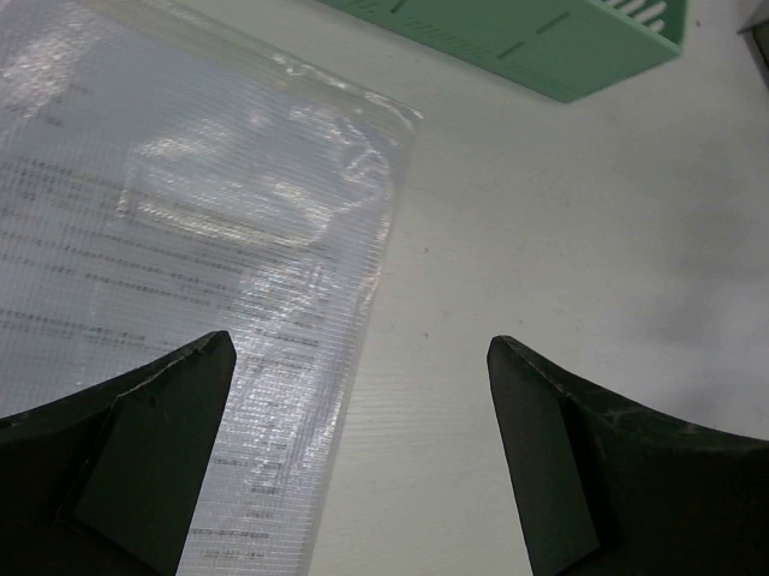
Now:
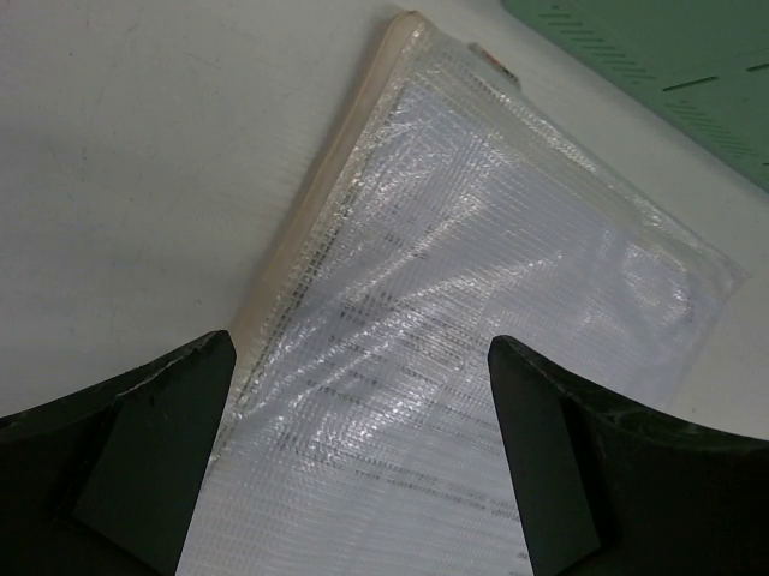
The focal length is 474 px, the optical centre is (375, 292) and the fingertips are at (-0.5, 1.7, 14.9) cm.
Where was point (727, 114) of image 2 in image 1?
out of view
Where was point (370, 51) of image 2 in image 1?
out of view
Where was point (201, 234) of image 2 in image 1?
out of view
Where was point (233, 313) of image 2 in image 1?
out of view
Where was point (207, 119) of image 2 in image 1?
out of view
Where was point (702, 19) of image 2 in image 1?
out of view
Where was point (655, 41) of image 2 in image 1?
out of view
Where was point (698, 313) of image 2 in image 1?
[383, 154]
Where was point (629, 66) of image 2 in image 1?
out of view
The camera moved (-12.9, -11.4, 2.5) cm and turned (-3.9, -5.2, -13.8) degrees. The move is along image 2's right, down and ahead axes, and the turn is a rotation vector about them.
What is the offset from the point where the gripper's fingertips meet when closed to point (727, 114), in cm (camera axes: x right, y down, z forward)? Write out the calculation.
In image 1: out of view, so can't triangulate
Depth by eye ≈ 21.0 cm
Right of the camera ≈ 15.9 cm
Down from the camera ≈ -8.0 cm
Offset = (right, down, depth) - fingertips = (15.9, -8.0, 21.0) - (-0.5, 1.7, 14.9) = (16.4, -9.7, 6.1) cm
Between the fingers? no
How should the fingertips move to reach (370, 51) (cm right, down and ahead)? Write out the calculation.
In image 1: out of view, so can't triangulate
Depth by eye ≈ 17.7 cm
Right of the camera = (x - centre x) * depth / focal length = (370 - 375) * 17.7 / 474 = -0.2 cm
Down from the camera = (y - centre y) * depth / focal length = (51 - 292) * 17.7 / 474 = -9.0 cm
Offset = (right, down, depth) - fingertips = (-0.2, -9.0, 17.7) - (-0.5, 1.7, 14.9) = (0.3, -10.7, 2.8) cm
Between the fingers? no
